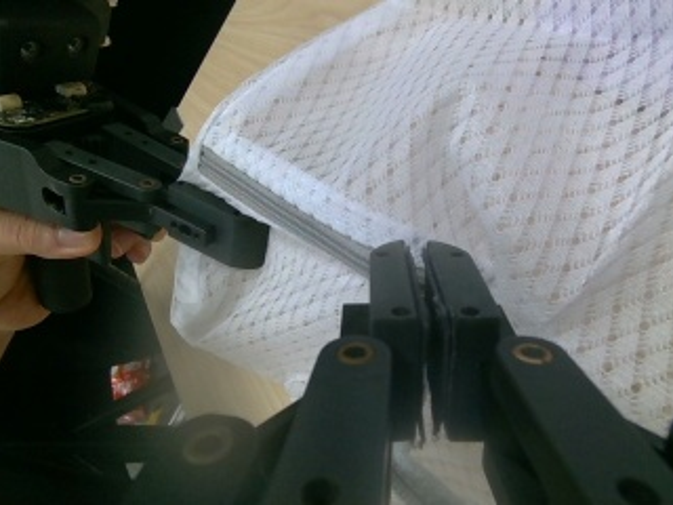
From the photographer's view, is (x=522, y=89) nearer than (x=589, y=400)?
No

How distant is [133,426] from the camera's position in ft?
4.771

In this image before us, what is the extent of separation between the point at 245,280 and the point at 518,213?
90 millimetres

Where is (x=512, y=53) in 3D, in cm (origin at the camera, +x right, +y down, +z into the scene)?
(6.2, -7.1, 15.7)

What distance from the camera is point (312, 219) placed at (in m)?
0.131

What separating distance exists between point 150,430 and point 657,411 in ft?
5.278

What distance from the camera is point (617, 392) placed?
0.106 m

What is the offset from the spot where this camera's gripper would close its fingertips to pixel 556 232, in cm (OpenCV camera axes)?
(4.5, -1.2, 1.7)

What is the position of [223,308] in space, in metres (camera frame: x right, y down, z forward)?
(-0.037, 0.019, 0.156)

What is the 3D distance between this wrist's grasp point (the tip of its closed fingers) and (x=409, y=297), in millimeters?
32

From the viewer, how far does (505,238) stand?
0.444 ft

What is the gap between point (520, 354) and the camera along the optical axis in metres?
0.066

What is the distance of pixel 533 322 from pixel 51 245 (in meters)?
0.154

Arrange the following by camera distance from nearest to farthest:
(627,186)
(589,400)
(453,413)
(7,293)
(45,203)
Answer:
(589,400), (453,413), (627,186), (45,203), (7,293)

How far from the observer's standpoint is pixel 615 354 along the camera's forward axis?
0.109 m

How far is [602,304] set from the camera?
0.376 feet

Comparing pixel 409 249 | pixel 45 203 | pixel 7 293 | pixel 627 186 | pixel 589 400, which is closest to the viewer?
pixel 589 400

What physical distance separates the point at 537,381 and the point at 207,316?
0.396 feet

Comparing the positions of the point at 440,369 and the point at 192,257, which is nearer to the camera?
the point at 440,369

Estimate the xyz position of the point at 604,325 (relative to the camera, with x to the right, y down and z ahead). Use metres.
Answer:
(0.070, 0.019, 0.113)

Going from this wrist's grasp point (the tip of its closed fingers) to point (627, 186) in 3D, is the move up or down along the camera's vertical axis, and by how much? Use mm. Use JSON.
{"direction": "up", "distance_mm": 25}

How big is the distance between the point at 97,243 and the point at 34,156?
3.4 centimetres

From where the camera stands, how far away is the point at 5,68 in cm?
14.4

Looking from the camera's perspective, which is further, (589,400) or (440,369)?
(440,369)

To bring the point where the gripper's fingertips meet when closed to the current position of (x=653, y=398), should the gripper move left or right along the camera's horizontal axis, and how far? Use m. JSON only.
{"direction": "right", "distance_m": 0.056}

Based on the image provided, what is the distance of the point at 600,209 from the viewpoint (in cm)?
12.2

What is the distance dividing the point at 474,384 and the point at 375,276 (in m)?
0.026
